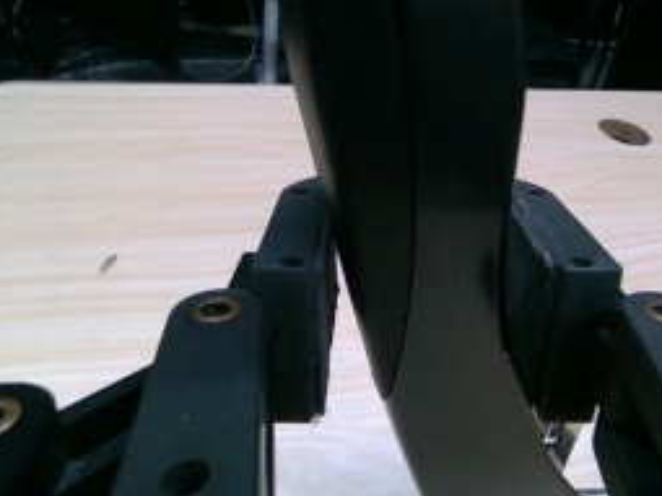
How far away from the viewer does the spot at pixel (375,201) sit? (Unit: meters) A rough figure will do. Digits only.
0.08
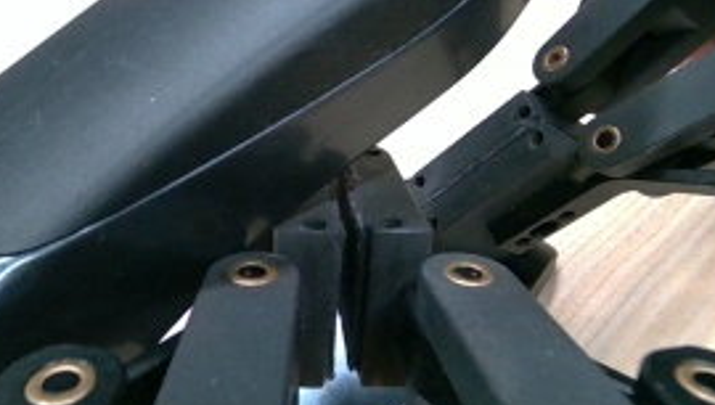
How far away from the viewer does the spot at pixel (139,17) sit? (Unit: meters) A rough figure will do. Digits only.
0.08
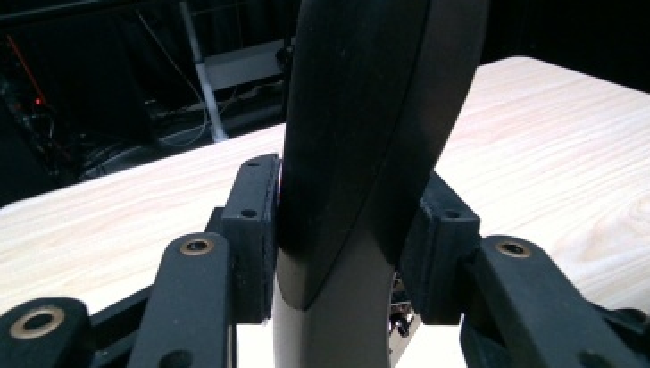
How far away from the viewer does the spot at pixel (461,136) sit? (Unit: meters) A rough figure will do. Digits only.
0.47
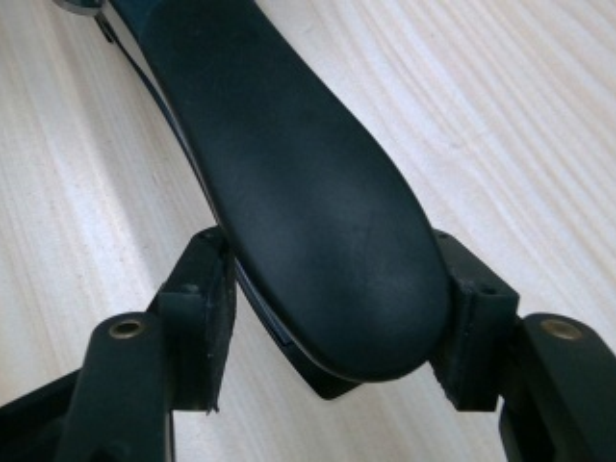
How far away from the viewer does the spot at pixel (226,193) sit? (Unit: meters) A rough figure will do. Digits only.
0.08
